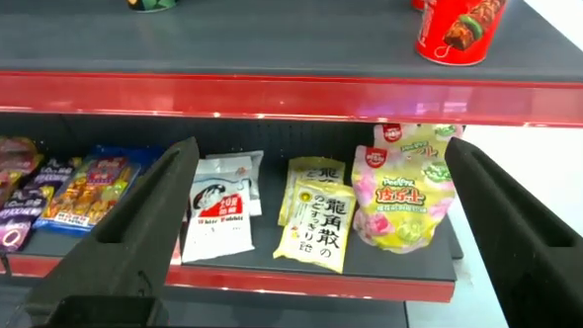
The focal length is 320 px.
Prompt: depth from camera for the surface at (142, 231)
Answer in centimeters.
Response: 8.3 centimetres

Prompt: Depth estimate for the surface at (132, 248), please. Answer in centimeters.
Response: 7.8 centimetres

Prompt: In terms of distance to the camera, which is greater: the surface at (50, 95) or the surface at (119, 219)?
Response: The surface at (50, 95)

Prompt: Camera distance of the surface at (47, 319)? Answer in centimeters.
Response: 6.2 centimetres

Prompt: Can you tell how far the surface at (29, 5) is from the camera? Answer in centimeters.
Response: 46.9 centimetres

Prompt: How distant is the surface at (29, 5) from the surface at (227, 85)? Answer in centimeters.
Response: 39.6 centimetres

Prompt: Compute the depth of the surface at (227, 85) in camera coordinates. Answer in centimeters.
Response: 29.6 centimetres

